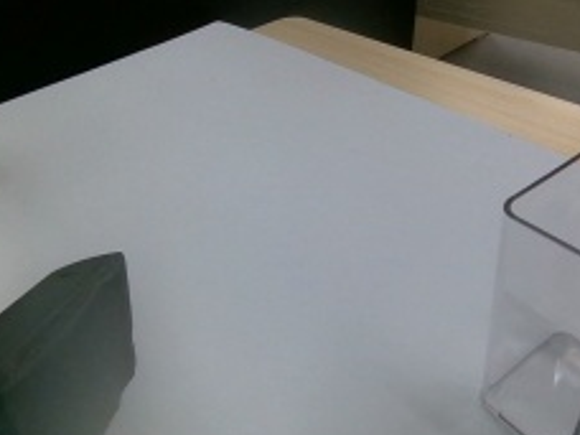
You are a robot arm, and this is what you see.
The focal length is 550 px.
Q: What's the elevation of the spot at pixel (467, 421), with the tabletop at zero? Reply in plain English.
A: The spot at pixel (467, 421) is 0.0 cm above the tabletop.
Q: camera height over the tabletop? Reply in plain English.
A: The camera is 20.6 cm above the tabletop.
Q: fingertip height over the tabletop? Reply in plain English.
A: The fingertips are 12.7 cm off the tabletop.
